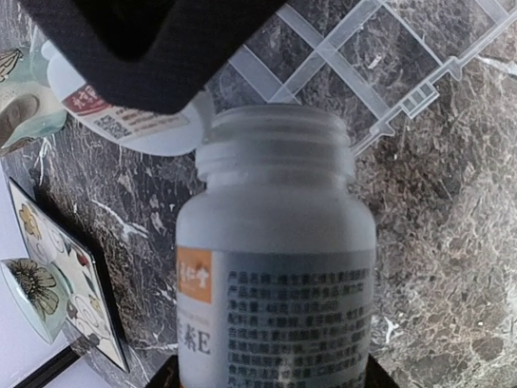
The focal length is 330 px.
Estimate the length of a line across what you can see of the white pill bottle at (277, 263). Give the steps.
Actual size ≈ 4.2 cm
Edge pixels: (177, 263), (374, 263)
Size in pixels = 374 − 177 = 197 px
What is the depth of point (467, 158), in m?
0.097
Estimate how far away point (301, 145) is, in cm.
6.4
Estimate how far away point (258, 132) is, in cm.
6.3
